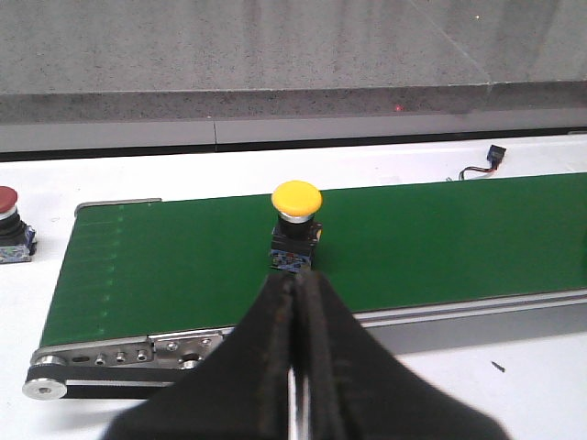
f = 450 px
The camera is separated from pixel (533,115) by 67.7 cm.
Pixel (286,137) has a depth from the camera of 63.4 cm.
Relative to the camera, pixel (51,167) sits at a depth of 57.6 cm.
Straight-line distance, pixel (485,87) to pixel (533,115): 12.1 cm.
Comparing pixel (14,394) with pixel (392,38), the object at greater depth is pixel (392,38).
